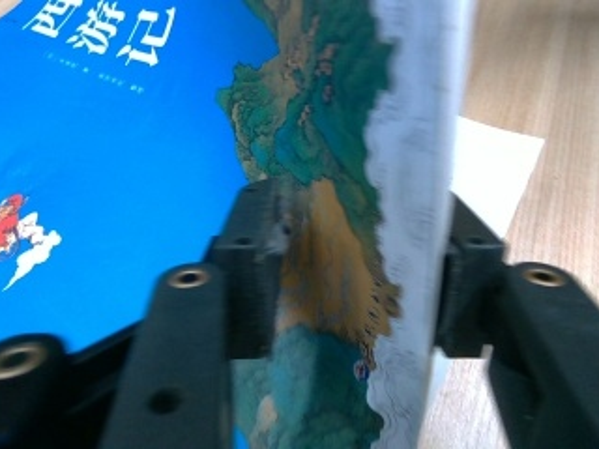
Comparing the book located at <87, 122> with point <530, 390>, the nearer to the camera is point <530, 390>.
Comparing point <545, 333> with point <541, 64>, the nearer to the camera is point <545, 333>.
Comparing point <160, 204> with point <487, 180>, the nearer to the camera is point <160, 204>.
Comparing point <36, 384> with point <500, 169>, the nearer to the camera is point <36, 384>.
